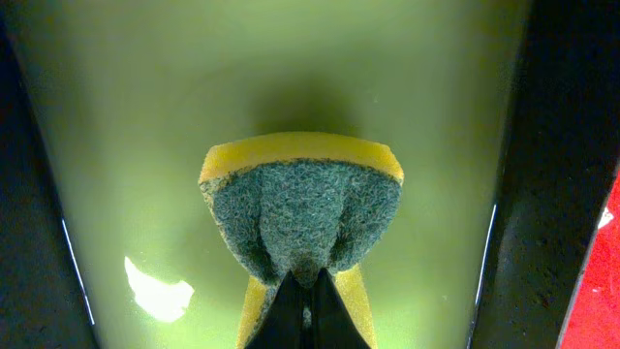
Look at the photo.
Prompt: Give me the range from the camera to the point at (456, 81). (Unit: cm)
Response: 11 cm

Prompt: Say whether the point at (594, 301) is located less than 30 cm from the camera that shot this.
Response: Yes

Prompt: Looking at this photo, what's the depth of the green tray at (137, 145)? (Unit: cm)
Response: 12 cm

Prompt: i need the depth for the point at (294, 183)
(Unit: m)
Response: 0.09 m

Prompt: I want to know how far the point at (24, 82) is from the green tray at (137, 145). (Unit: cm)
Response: 4 cm

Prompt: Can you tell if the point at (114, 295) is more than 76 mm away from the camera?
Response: Yes

